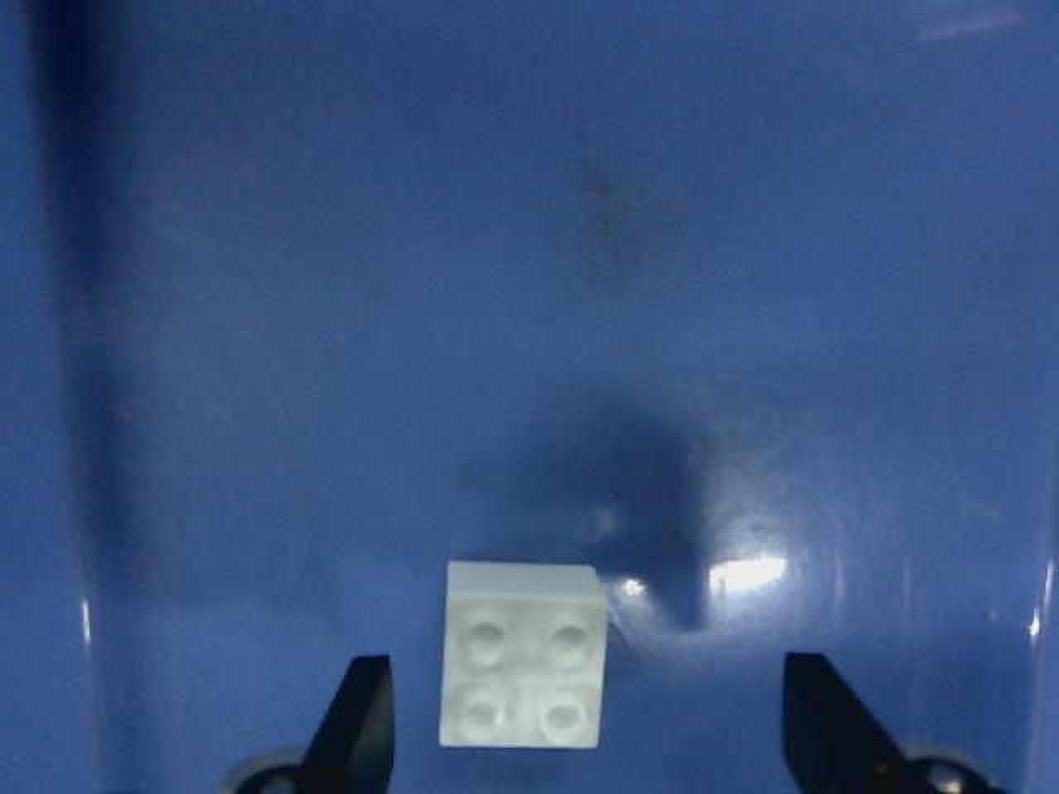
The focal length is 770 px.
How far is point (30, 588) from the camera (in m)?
0.15
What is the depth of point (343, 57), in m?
0.16
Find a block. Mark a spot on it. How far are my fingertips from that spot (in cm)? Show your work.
Where the fingertips would meet: at (593, 674), depth ≈ 16.0 cm
Block: at (523, 624), depth ≈ 15.8 cm
Ahead = object depth − fingertip depth = 15.8 − 16.0 = -0.2 cm
Right of the fingertips ≈ -1.5 cm
Down from the fingertips ≈ -1.1 cm
Distance = √(ahead² + right² + down²) = √((-0.2)² + (-1.5)² + (-1.1)²) = 1.9 cm
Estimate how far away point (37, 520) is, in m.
0.15
